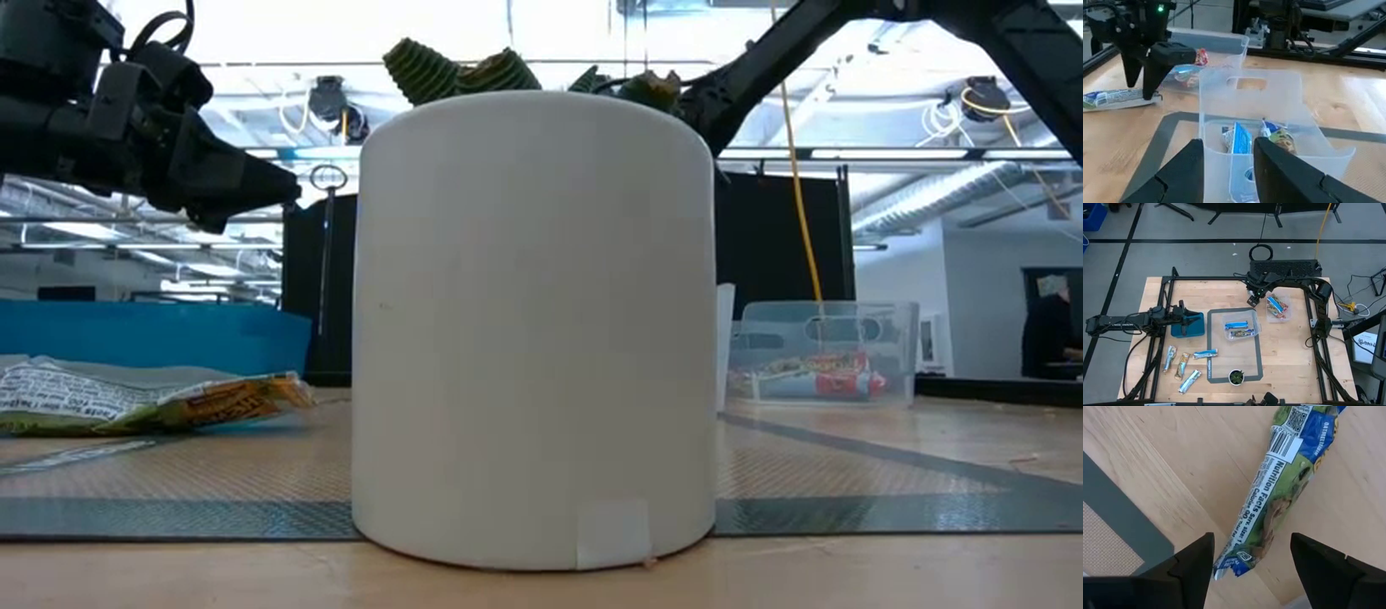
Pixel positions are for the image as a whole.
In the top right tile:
Is the target, the bar @ (1114, 99), left or right of where the fingers are?
Left
how much further does the gripper need to advance to be level with the bar @ (1114, 99)
Report lengths in centimetres. No need to be exact. Don't use digits.
Thirty-three centimetres
